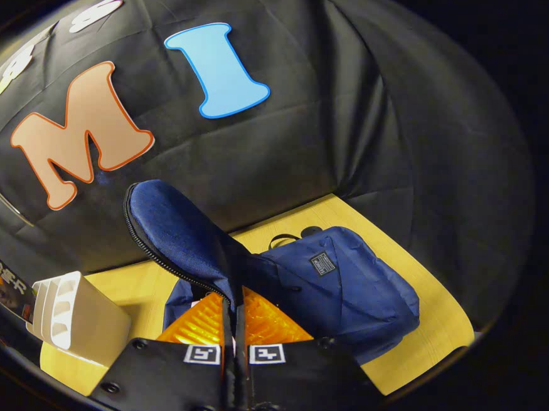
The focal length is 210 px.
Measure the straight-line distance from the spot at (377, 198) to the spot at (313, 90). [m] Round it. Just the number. 0.44
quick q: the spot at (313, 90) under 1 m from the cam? Yes
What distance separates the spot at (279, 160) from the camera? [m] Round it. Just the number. 0.50
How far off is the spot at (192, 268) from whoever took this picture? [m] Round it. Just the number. 0.11
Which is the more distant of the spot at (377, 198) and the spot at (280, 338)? spot at (377, 198)
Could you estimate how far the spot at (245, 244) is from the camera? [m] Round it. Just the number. 0.52
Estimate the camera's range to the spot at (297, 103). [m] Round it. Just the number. 0.44
